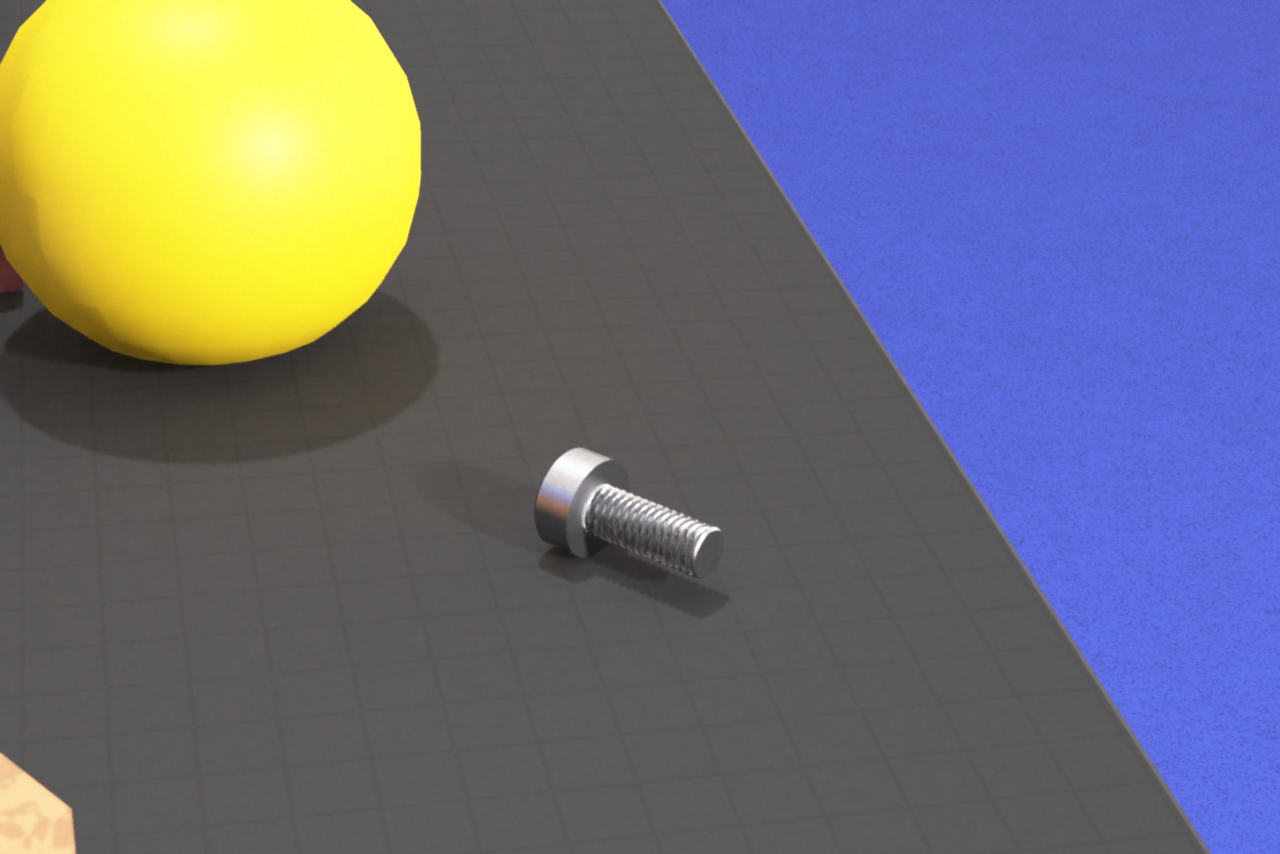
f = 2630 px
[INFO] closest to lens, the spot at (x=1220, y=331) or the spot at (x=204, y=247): spot at (x=204, y=247)
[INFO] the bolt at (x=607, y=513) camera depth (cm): 38
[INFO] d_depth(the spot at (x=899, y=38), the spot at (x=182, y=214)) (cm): 288
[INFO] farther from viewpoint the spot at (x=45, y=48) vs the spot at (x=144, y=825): spot at (x=45, y=48)
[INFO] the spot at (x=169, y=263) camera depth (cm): 41
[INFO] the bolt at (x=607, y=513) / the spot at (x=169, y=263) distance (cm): 8
